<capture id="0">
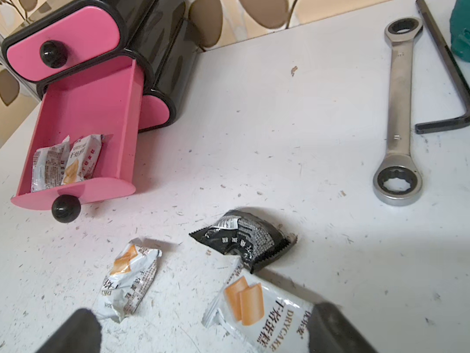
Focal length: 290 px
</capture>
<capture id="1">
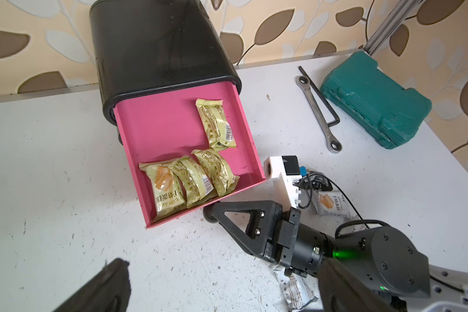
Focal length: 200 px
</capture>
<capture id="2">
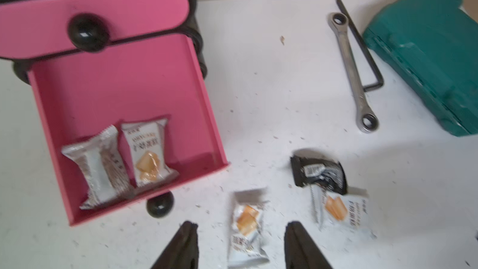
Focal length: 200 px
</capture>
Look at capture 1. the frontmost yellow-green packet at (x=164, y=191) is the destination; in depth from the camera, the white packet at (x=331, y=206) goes closer
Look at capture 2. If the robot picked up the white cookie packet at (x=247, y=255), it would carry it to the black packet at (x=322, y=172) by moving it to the right in the frame.
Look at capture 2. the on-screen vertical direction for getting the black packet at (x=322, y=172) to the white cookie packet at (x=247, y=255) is down
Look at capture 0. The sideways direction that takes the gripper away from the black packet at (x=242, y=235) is left.
